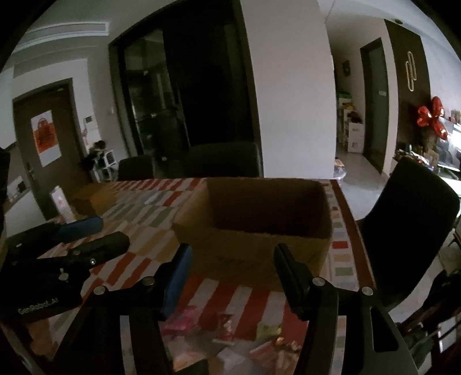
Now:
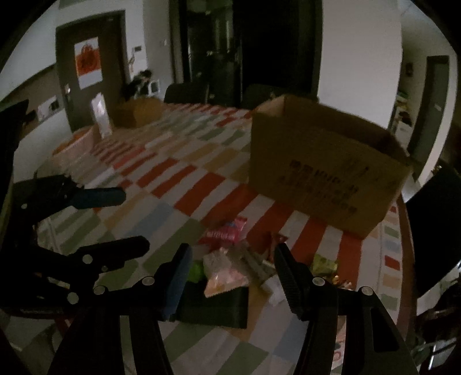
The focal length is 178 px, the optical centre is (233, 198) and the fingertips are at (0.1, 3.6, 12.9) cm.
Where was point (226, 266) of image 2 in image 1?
[185, 348]
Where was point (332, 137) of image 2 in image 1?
[240, 237]
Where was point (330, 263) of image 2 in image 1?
[273, 329]
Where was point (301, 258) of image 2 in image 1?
[245, 332]
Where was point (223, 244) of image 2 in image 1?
[178, 333]
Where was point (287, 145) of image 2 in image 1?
[207, 246]
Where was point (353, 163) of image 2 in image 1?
[266, 251]
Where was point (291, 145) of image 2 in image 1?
[210, 246]
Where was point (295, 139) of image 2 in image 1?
[211, 242]
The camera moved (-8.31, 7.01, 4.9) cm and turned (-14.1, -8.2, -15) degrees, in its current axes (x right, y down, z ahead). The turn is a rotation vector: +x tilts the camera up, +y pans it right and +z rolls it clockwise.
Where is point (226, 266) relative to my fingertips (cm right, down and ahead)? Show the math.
Match in image 1: (185, 348)
Lens distortion: too large to triangulate
Depth by eye ≈ 19.3 cm
Right of the camera ≈ -0.7 cm
Down from the camera ≈ 7.7 cm
Offset = (right, down, depth) − fingertips = (-0.7, 7.7, 19.3) − (0.1, 3.6, 12.9) = (-0.8, 4.1, 6.4) cm
Between the fingers? no
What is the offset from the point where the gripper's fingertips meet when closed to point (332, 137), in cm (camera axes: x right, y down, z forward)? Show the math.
Match in image 1: (240, 237)
Lens distortion: too large to triangulate
Depth by eye ≈ 17.7 cm
Right of the camera ≈ 11.7 cm
Down from the camera ≈ -7.2 cm
Offset = (right, down, depth) − fingertips = (11.7, -7.2, 17.7) − (0.1, 3.6, 12.9) = (11.6, -10.8, 4.8) cm
Between the fingers? no
